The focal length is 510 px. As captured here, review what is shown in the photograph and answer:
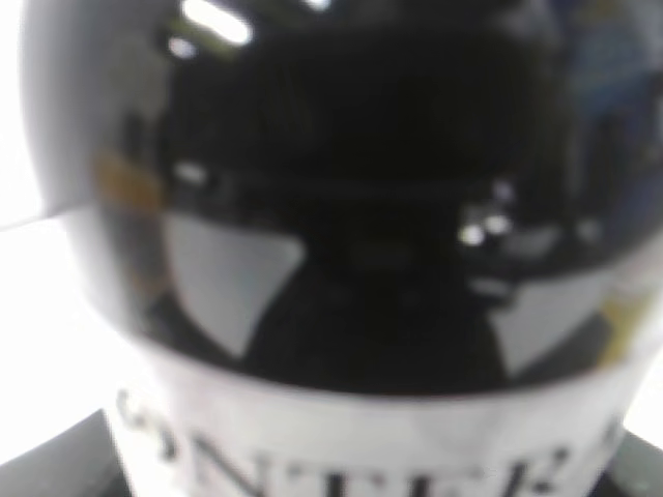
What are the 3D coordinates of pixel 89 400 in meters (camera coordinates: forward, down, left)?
(0.176, 0.057, 0.084)

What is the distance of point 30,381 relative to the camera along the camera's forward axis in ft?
0.59

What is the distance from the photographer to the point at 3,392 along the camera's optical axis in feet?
0.58

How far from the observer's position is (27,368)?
0.608 feet

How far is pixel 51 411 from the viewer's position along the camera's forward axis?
0.564 feet

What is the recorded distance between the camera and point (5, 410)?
0.563 feet

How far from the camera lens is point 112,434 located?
2.99 inches

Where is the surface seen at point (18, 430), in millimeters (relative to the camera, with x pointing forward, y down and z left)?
(166, 64, 103)

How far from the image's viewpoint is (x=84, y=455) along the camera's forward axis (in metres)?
0.07

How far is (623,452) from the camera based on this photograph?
7.1 cm

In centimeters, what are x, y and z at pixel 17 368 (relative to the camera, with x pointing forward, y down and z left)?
(18.5, 4.9, 11.5)

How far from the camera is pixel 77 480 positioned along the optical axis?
6.3 cm
